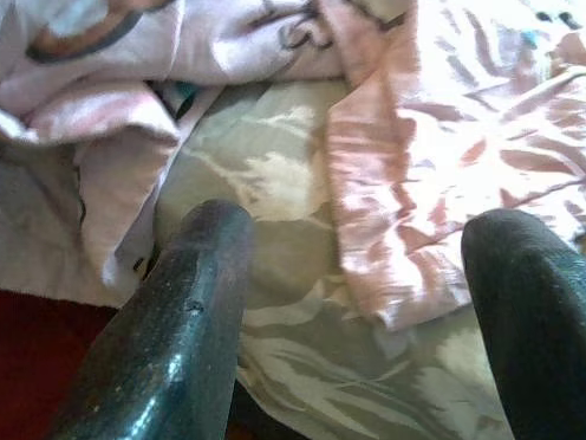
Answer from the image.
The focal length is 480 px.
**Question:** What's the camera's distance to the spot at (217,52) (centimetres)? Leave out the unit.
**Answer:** 35.6

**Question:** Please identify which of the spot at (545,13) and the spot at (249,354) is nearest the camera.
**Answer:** spot at (249,354)

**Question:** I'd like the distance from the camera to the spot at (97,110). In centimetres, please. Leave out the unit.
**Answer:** 32.5

